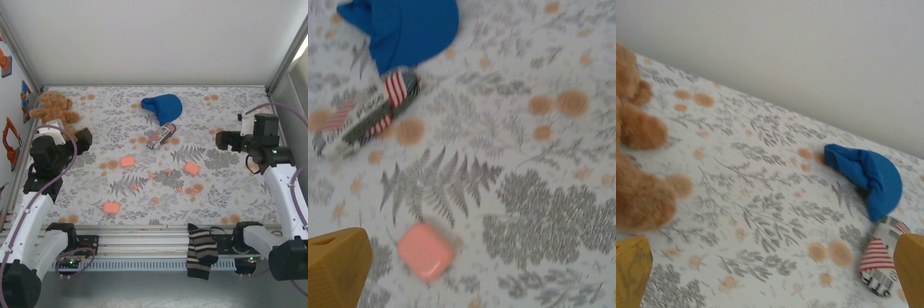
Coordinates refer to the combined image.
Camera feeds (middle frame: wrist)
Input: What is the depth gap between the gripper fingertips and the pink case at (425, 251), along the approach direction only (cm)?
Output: The approach-axis offset between the TCP and the pink case at (425, 251) is 13.8 centimetres.
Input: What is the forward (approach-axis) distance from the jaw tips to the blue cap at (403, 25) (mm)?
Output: The axial distance from the jaws to the blue cap at (403, 25) is 351 millimetres.
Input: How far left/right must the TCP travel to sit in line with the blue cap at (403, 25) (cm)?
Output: The left/right displacement of the blue cap at (403, 25) relative to the tool tip is 14.4 centimetres to the left.
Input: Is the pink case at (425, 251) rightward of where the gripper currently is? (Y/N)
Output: N.
